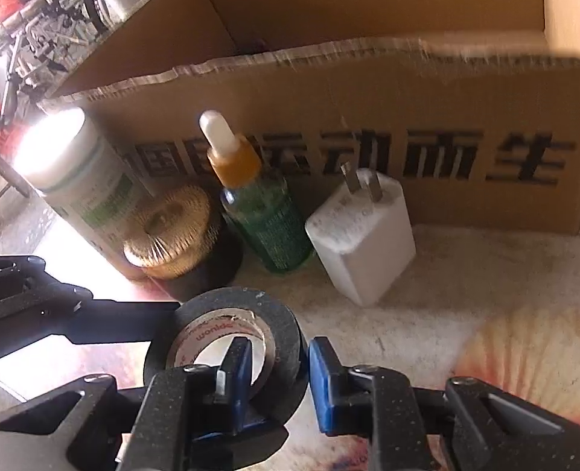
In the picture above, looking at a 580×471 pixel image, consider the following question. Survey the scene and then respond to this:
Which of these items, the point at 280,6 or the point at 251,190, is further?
the point at 280,6

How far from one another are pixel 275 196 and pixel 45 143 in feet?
0.458

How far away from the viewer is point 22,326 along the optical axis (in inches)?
5.50

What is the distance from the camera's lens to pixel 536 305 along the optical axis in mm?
191

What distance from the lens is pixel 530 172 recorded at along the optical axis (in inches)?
7.03

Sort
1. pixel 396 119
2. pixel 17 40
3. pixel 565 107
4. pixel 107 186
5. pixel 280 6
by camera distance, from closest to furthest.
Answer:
pixel 565 107 → pixel 396 119 → pixel 107 186 → pixel 280 6 → pixel 17 40

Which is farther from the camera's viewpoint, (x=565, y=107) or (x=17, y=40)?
(x=17, y=40)

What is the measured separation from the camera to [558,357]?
17.3cm

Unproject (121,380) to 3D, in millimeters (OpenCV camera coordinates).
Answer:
(-101, 87, 248)

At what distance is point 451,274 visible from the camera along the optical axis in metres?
0.219

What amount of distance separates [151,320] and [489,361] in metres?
0.148

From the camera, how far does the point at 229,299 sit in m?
0.170

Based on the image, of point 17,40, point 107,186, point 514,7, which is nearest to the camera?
point 107,186

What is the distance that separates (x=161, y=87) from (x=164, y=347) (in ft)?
0.412

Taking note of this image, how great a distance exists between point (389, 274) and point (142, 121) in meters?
0.157

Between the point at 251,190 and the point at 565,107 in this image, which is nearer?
the point at 565,107

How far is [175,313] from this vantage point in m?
0.174

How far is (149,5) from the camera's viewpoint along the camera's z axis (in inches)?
13.14

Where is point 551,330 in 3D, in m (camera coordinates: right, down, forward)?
(0.122, 0.044, 0.181)

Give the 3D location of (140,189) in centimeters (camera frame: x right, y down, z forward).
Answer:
(-9.4, -2.9, 27.2)

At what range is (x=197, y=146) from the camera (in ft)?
0.799

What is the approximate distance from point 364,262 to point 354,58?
0.289 feet
